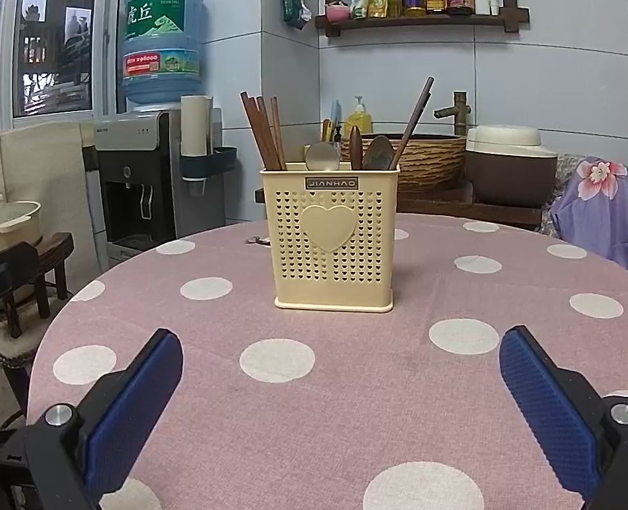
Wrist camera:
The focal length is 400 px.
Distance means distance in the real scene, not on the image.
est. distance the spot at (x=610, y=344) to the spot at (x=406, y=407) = 22.6 cm
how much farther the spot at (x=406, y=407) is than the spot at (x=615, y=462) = 23.4 cm
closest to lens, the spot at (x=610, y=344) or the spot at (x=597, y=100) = the spot at (x=610, y=344)
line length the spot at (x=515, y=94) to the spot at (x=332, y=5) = 72.4 cm
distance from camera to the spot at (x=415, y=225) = 74.2 cm
